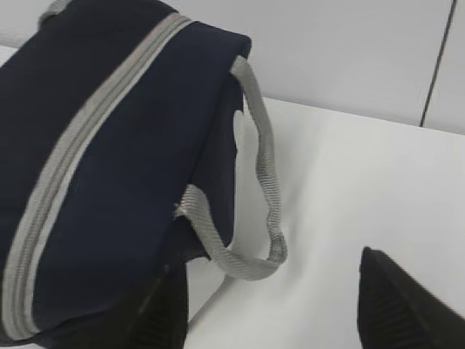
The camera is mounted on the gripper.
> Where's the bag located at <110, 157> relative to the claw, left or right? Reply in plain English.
Left!
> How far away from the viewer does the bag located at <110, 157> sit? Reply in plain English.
217 millimeters.
